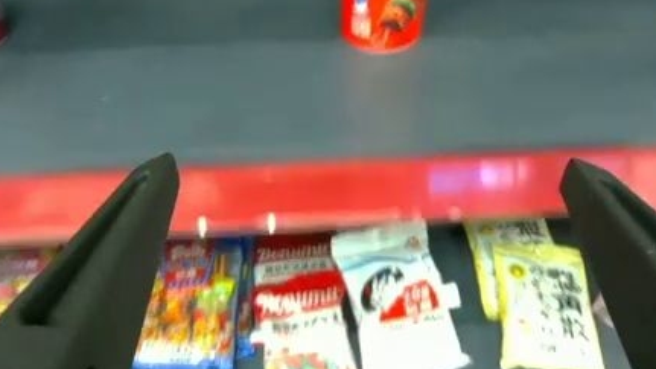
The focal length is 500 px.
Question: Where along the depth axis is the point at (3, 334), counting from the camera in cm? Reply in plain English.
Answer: Looking through the camera, the point at (3, 334) is about 7.5 cm away.

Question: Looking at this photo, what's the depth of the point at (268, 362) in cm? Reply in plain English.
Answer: The point at (268, 362) has a depth from the camera of 62.3 cm.

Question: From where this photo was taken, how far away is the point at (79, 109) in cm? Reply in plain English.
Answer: Measured from the camera, the point at (79, 109) is 35.2 cm away.

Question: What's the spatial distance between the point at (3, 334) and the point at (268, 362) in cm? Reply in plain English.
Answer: Going straight from the point at (3, 334) to the point at (268, 362) covers 58.5 cm.

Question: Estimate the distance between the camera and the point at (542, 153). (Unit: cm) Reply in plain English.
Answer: From where the picture was taken, the point at (542, 153) is about 30.5 cm away.

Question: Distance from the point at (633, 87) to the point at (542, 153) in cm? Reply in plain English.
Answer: Measured in 3D, the distance from the point at (542, 153) to the point at (633, 87) is 11.1 cm.

